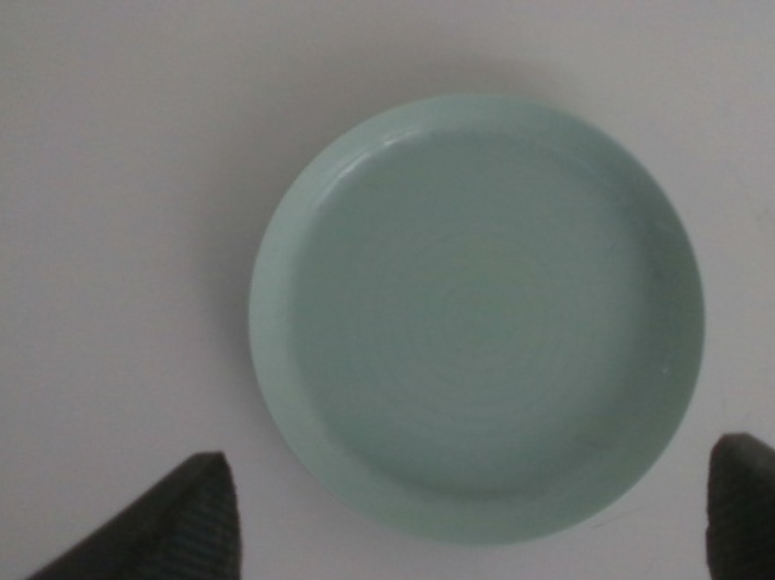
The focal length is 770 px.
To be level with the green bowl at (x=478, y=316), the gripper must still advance 212 mm.
